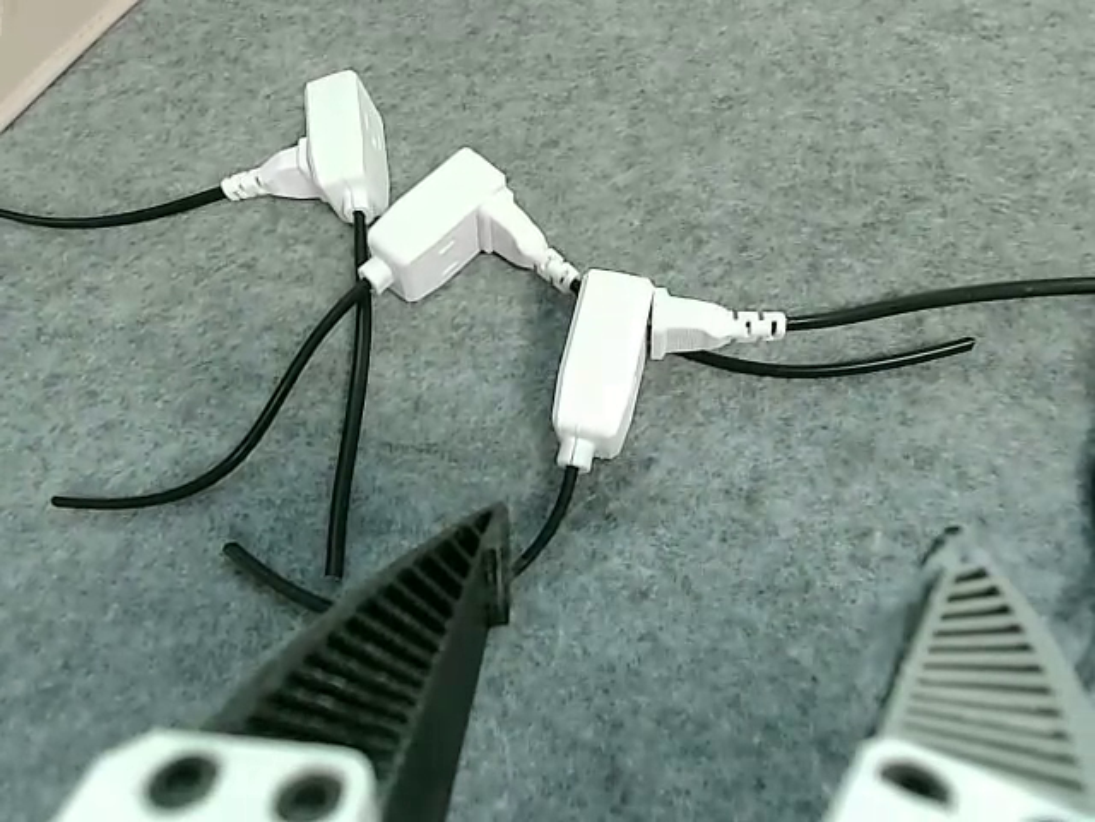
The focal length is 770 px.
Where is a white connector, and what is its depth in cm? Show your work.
Position in the image: (462, 213)
Opposite edges: (411, 300), (522, 211)
Apparent span = sqrt((522 - 411)^2 + (300 - 211)^2) = 142 px
Real span: about 4.7 cm
Distance from the camera = focal length * real span / apparent span = 770 * 4.7 / 142 = 25.5 cm
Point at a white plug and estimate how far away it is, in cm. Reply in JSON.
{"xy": [336, 166], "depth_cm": 26.3}
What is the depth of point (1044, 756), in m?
0.08
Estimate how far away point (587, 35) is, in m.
0.32
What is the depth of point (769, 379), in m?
0.23
